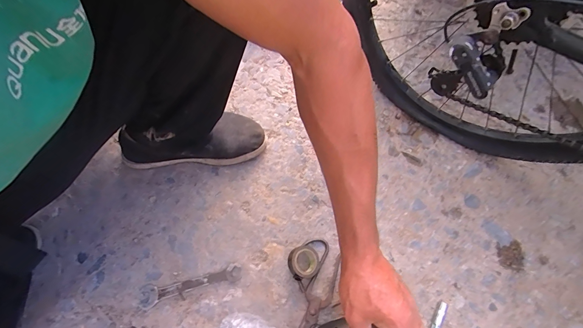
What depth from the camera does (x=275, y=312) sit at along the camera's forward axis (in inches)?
18.55

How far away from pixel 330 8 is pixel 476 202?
0.473 meters

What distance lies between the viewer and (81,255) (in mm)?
499

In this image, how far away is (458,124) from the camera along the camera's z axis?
1.996 ft

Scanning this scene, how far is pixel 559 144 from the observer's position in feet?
1.563

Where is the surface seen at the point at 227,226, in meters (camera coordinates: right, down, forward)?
(-0.111, 0.109, 0.527)

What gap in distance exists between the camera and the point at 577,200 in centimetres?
57.2

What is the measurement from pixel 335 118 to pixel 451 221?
0.372m

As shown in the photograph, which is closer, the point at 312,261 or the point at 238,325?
the point at 238,325

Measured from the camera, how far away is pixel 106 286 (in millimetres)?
482

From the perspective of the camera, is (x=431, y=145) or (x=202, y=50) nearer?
(x=202, y=50)

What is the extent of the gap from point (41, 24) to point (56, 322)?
1.534 ft

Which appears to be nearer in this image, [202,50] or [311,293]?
[202,50]

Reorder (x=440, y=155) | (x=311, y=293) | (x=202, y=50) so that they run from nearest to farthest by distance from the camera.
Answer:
(x=202, y=50)
(x=311, y=293)
(x=440, y=155)

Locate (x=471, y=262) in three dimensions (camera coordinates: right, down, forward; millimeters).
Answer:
(304, 166, 513)

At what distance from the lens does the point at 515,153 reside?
1.834 feet

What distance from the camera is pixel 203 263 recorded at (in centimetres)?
49.9

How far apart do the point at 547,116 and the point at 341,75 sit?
0.623 metres

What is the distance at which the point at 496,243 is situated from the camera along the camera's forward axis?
0.529 metres

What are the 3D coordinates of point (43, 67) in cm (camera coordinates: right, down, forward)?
(-17.6, -6.9, 21.6)

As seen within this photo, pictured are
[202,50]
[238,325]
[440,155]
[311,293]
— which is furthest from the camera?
[440,155]

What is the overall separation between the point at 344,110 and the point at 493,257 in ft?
1.389

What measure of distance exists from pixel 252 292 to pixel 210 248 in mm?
99
